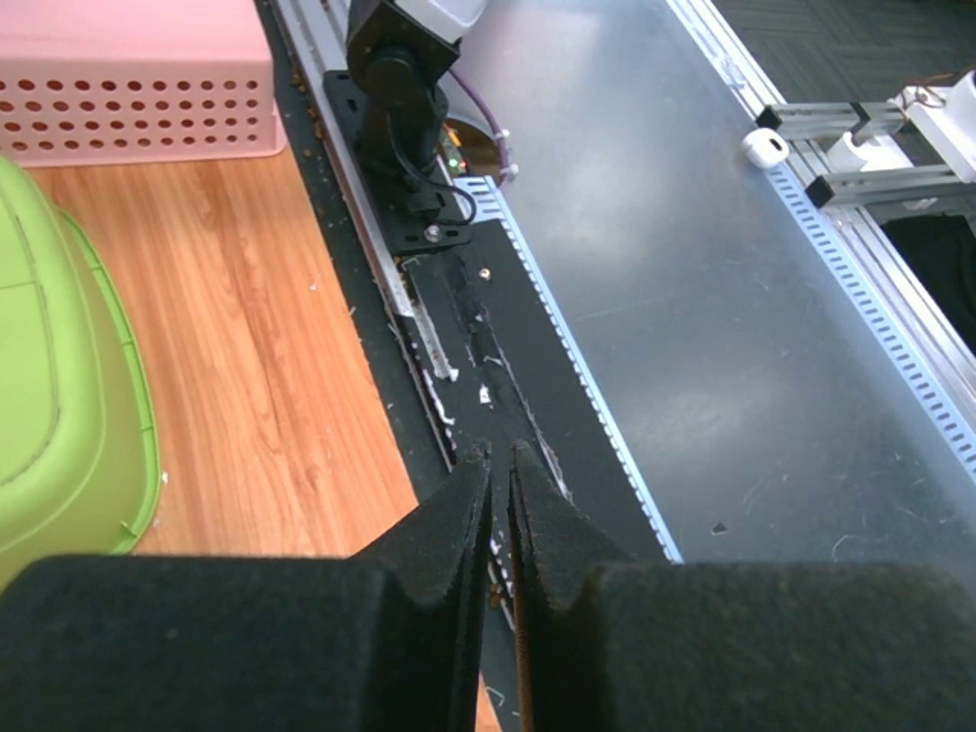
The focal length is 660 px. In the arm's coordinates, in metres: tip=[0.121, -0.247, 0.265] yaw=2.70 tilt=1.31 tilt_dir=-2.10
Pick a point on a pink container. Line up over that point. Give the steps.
Pink container: pixel (145, 107)
Where the gripper would land: (357, 581)
Error right in the image: about -0.165 m
Error up in the image: about 0.266 m
Image right, in the arm's axes = (cos(yaw), sin(yaw)) = (cos(2.70), sin(2.70)) = (-0.904, 0.427)
Image up, in the arm's axes = (-sin(yaw), cos(yaw)) = (-0.427, -0.904)
Move = error right * image right + error up * image up = -0.165 * (-0.904, 0.427) + 0.266 * (-0.427, -0.904) = (0.036, -0.311) m
Target = tip + move = (0.121, -0.247) + (0.036, -0.311) = (0.157, -0.558) m
Distance to move = sqrt(0.036^2 + (-0.311)^2) = 0.313 m
Lined up before moving (within 0.02 m)? 0.313 >= 0.02, so no
